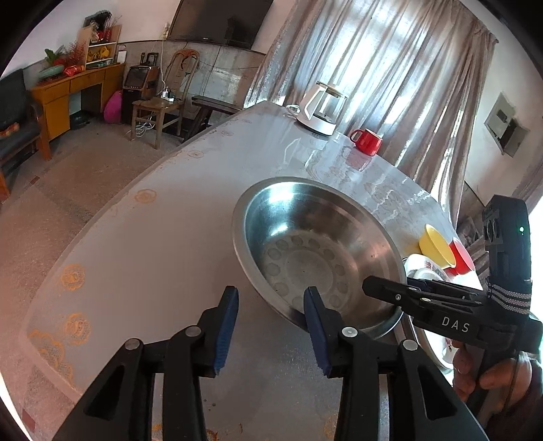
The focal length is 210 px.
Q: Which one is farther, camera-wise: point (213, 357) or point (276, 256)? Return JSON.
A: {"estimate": "point (276, 256)"}
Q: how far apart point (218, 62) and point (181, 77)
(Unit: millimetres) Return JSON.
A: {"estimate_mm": 405}
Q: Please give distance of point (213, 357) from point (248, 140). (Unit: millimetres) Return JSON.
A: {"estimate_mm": 394}
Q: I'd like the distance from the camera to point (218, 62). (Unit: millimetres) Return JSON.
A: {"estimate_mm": 1434}
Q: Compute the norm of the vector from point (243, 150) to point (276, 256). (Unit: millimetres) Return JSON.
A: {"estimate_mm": 230}
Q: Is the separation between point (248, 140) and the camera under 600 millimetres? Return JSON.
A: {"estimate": true}
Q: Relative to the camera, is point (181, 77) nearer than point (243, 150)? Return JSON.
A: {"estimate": false}
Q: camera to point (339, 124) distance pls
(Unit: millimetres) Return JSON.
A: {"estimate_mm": 1574}
